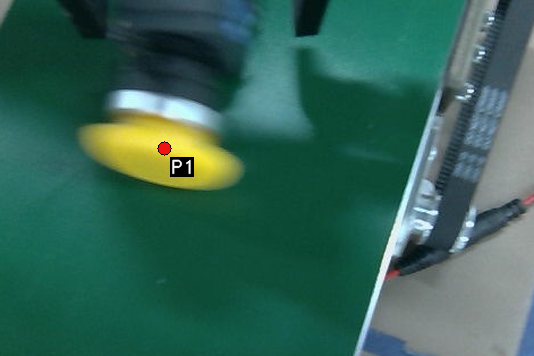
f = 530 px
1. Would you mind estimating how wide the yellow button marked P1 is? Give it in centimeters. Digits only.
2.1
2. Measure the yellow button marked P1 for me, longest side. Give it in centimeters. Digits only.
5.5
